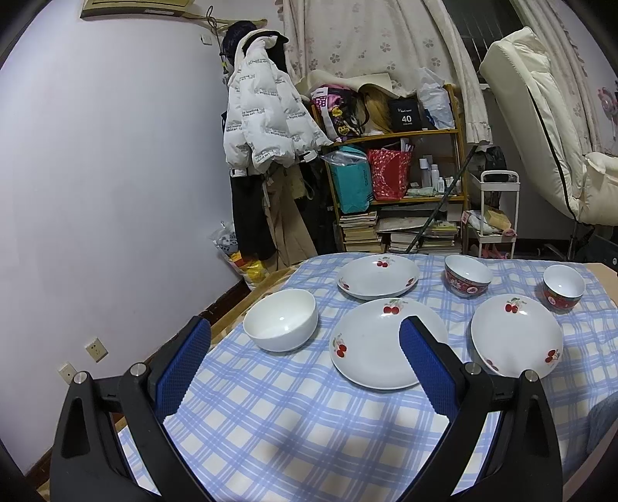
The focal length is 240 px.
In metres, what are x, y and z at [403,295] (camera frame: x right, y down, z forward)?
(0.199, 0.088, 0.451)

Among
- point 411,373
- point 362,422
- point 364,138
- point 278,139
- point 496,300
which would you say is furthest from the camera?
point 364,138

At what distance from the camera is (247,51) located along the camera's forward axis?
33.77 inches

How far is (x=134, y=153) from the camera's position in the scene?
834 millimetres

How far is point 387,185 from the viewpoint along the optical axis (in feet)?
3.498

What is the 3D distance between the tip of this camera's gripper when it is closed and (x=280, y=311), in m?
0.337

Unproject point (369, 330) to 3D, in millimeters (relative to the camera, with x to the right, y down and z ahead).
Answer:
(110, 137, 388)

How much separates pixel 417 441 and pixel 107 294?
3.752ft

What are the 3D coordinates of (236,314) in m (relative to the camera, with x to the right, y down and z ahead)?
(-0.195, 0.177, 0.643)

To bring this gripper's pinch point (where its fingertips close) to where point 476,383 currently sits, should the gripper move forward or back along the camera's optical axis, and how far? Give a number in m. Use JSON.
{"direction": "back", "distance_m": 0.076}

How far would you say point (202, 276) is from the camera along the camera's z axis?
3.920 feet

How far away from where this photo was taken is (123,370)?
30.21 inches

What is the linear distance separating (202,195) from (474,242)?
153.7cm

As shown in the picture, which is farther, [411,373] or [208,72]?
[208,72]

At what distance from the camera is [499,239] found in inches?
30.27

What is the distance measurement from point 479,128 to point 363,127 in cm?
56.8

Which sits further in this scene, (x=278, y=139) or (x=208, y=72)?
(x=208, y=72)

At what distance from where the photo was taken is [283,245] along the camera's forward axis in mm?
1286

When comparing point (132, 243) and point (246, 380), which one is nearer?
point (246, 380)

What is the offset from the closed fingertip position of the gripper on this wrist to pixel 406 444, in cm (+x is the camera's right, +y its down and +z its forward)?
(11.7, 19.0, 6.1)

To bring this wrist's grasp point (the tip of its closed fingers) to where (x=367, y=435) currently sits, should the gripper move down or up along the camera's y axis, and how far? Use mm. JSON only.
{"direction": "down", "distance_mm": 188}

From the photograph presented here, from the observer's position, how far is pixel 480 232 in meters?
0.810

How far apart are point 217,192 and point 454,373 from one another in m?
1.353

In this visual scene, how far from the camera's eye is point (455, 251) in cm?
106.7

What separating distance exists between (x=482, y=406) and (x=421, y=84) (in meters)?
1.199

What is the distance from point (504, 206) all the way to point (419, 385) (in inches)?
45.88

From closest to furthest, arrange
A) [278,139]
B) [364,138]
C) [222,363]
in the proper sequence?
[222,363] < [278,139] < [364,138]
